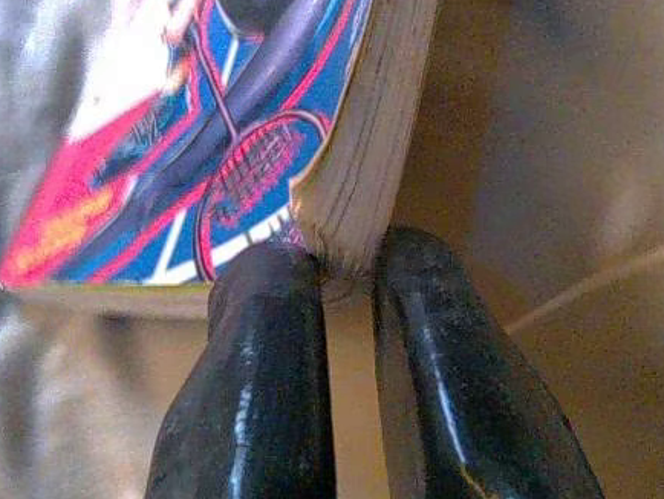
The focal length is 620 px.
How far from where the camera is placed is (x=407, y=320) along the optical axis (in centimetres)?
7.2

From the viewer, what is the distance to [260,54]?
0.134 meters

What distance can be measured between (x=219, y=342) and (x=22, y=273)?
115mm

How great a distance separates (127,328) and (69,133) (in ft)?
0.234

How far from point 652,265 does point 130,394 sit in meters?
0.112

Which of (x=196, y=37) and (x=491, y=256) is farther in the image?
(x=196, y=37)

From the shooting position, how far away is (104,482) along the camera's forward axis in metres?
0.137

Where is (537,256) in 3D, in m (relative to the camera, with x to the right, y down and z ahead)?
(0.040, 0.001, 0.117)

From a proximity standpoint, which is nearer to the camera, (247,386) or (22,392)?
(247,386)

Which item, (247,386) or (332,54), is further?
(332,54)

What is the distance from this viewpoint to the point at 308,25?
0.122m

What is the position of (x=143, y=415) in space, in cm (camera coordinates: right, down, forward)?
(-4.2, 3.7, 13.7)

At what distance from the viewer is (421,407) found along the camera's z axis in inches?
2.48

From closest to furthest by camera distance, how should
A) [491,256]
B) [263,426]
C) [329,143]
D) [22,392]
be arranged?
[263,426] → [329,143] → [491,256] → [22,392]

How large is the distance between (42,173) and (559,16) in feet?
0.474

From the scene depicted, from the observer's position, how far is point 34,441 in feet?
0.468

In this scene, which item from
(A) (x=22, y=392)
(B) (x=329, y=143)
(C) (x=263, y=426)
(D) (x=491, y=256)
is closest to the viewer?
(C) (x=263, y=426)

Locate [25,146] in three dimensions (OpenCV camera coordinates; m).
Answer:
(-0.092, -0.031, 0.180)

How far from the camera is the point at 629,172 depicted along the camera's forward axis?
0.112 meters

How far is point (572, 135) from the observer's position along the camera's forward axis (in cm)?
11.9

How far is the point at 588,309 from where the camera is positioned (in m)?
0.112

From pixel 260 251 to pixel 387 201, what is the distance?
2.5 cm

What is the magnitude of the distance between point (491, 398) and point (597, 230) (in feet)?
0.210
